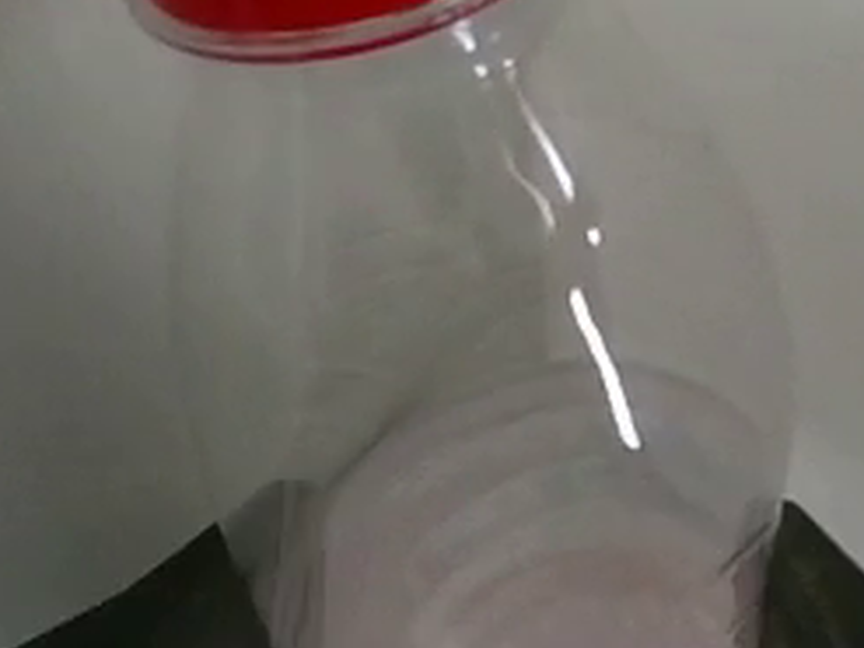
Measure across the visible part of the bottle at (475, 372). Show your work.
Actual size ≈ 6.9 cm
Endpoints: (202, 441), (776, 297)
Size in pixels = √((776 - 202)² + (441 - 297)²) = 592 px
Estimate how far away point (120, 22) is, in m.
0.122
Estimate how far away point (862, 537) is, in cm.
17.1
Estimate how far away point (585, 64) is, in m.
0.164
